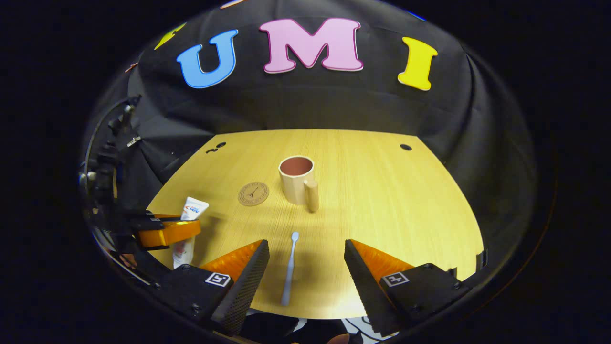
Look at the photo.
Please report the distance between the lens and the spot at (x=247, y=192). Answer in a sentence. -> The range from the camera to the spot at (x=247, y=192) is 39.2 cm.
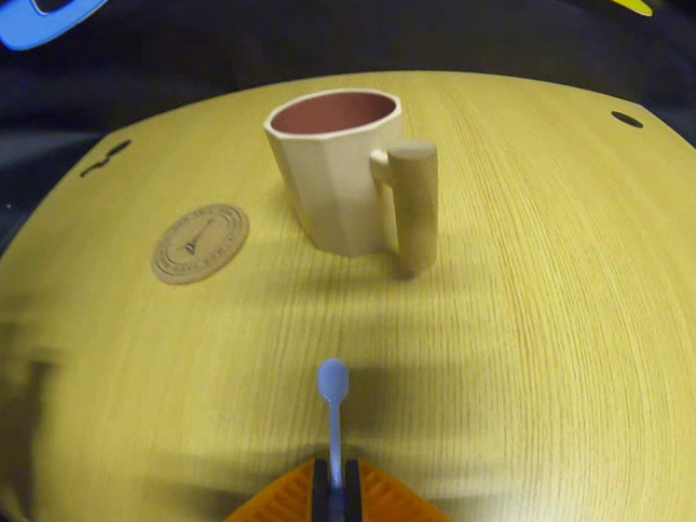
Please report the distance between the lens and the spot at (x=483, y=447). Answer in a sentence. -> The range from the camera to the spot at (x=483, y=447) is 13.6 cm.
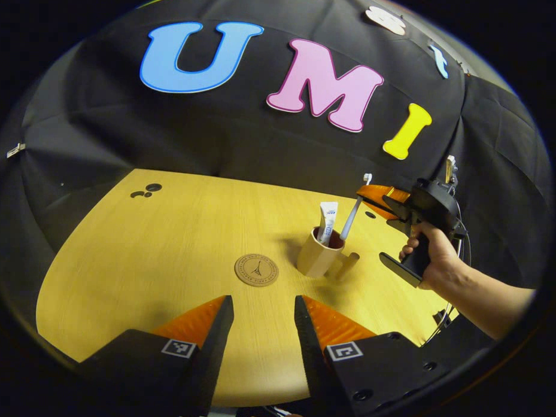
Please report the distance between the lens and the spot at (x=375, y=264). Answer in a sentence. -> The range from the camera to the spot at (x=375, y=264) is 48.9 cm.
